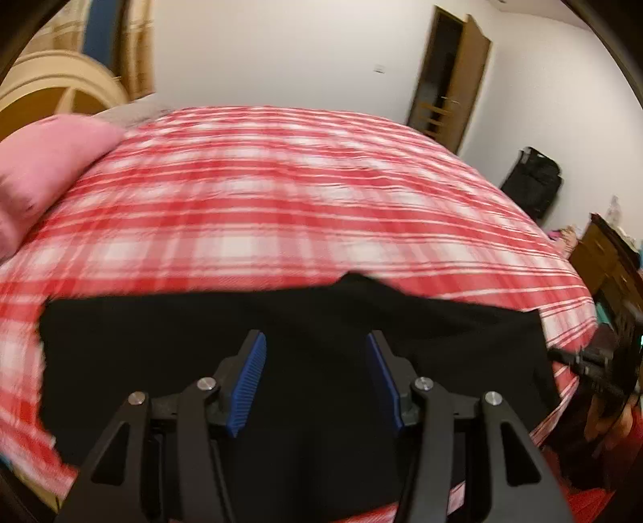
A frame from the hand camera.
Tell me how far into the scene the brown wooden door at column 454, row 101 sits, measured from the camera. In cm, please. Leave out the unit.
175.5
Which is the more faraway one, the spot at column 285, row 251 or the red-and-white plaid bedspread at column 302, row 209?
red-and-white plaid bedspread at column 302, row 209
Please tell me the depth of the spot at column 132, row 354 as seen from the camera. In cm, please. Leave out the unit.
14.6
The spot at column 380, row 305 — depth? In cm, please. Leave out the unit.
22.4
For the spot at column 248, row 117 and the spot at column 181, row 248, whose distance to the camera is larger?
spot at column 248, row 117
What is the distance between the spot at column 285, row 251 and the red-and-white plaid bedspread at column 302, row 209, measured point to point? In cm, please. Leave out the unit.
9.8
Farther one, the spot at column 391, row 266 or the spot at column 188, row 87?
spot at column 188, row 87
